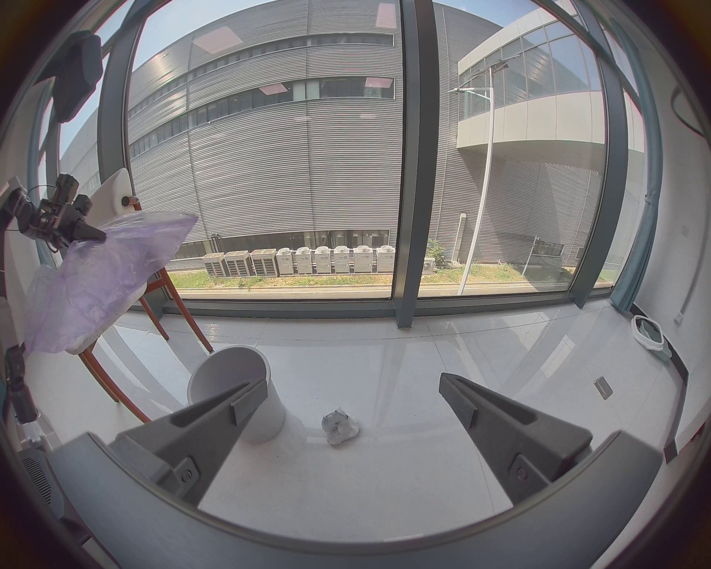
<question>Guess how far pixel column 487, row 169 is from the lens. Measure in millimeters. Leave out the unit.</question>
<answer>660</answer>
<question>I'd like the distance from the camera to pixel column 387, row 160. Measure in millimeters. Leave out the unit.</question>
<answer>652</answer>
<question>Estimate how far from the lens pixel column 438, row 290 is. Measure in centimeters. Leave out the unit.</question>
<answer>96.8</answer>
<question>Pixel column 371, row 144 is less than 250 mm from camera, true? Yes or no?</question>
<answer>no</answer>
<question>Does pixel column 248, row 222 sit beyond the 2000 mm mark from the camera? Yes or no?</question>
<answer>no</answer>
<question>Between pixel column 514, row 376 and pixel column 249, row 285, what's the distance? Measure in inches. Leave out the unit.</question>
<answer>51.6</answer>
